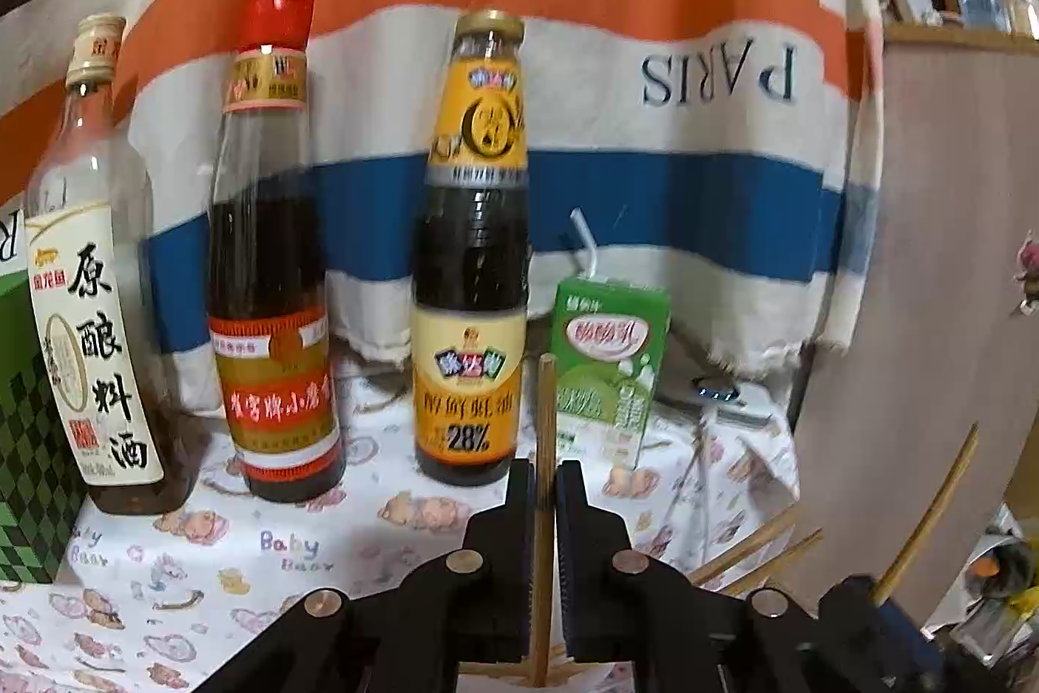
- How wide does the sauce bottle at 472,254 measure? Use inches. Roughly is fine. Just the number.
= 2
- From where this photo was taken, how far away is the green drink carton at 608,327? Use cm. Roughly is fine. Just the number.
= 25
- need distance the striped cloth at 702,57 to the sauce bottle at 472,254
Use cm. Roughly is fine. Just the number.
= 18
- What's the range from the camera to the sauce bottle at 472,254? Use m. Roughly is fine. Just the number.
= 0.20
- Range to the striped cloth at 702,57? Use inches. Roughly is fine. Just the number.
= 8
